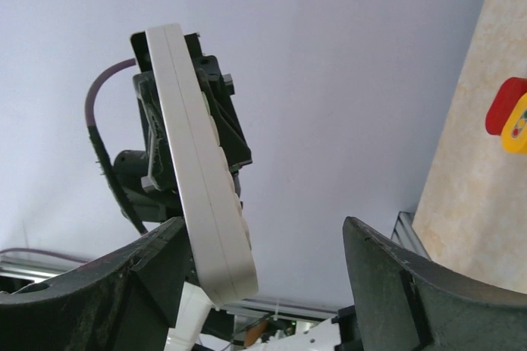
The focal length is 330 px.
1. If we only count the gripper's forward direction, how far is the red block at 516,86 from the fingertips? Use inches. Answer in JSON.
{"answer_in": 8.0}
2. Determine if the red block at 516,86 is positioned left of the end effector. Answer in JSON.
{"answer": false}
